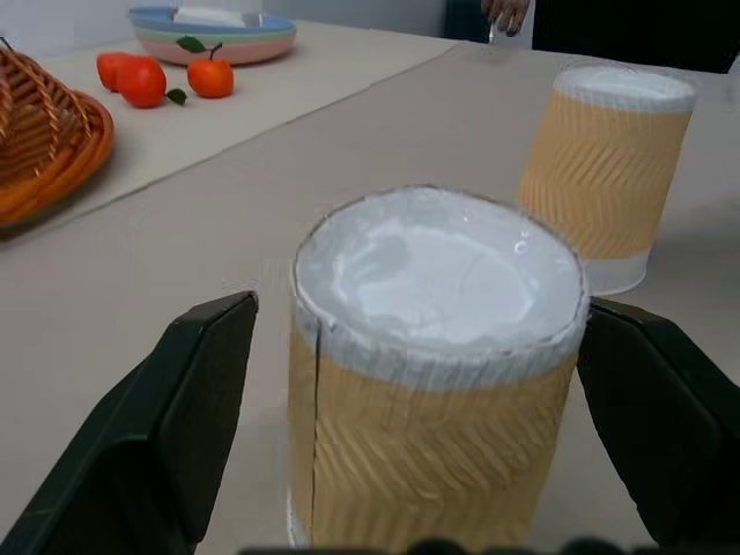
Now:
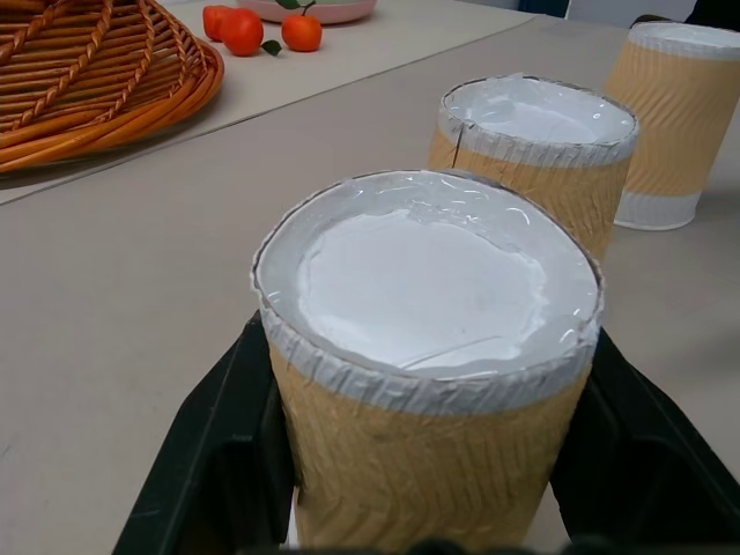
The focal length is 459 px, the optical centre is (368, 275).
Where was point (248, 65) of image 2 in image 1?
[148, 119]
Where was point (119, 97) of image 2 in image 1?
out of view
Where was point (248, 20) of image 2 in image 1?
[147, 69]
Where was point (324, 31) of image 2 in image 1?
[236, 74]
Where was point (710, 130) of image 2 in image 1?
[655, 185]
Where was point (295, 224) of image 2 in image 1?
moved
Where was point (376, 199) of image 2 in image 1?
moved
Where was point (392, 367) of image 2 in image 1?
moved
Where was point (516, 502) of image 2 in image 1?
on the gripper
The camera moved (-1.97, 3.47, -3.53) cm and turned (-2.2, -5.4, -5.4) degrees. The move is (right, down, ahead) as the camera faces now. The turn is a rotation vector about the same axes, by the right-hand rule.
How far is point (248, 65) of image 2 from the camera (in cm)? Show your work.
Same point in image 1: (148, 119)
Lens distortion: small
Without the rotation = (148, 119) rotated by (2.2, 5.4, 5.4) degrees = (212, 88)
Shift in x = 212 - 248 = -36 px
Pixels from centre = 212 - 368 = -156 px
Depth = (focal length * move right - pixels from centre * move ahead) / shift = (459 * (-1.97) - (-156) * (-3.53)) / (-36) = (-904.23 - 550.68) / (-36) = -1454.91 / (-36) = 40.4 cm
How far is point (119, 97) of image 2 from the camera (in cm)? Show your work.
Same point in image 1: out of view, so can't triangulate
Depth: about 25.6 cm
